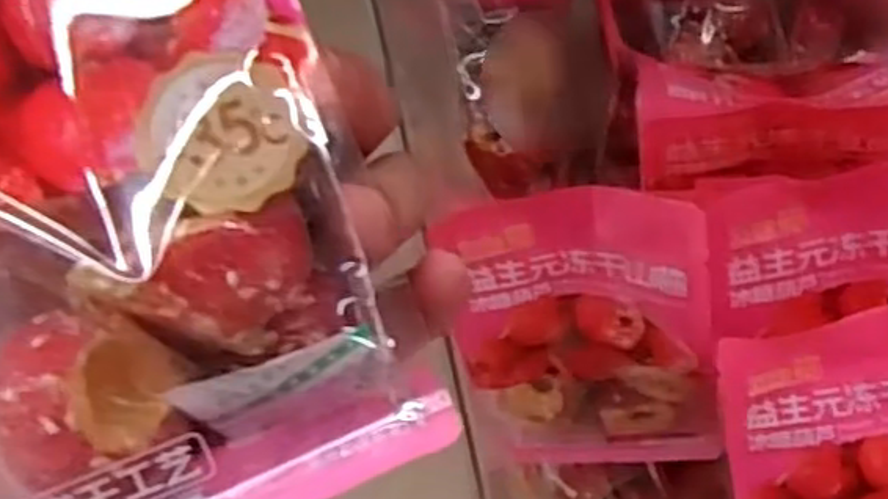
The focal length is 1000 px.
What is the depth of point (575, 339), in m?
0.307
